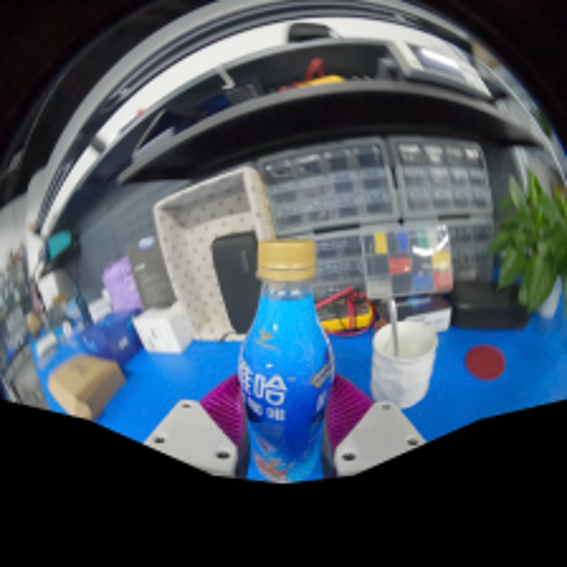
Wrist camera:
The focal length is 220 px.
nearer the camera? the black power bank at 224,254 or the yellow cap at 287,259
Answer:
The yellow cap.
The yellow cap at 287,259 width (cm)?
Answer:
~2.5 centimetres.
Work out which of the white paper cup at 403,363 and the blue drink bottle at 284,380 is closer to the camera.
Answer:
The blue drink bottle.
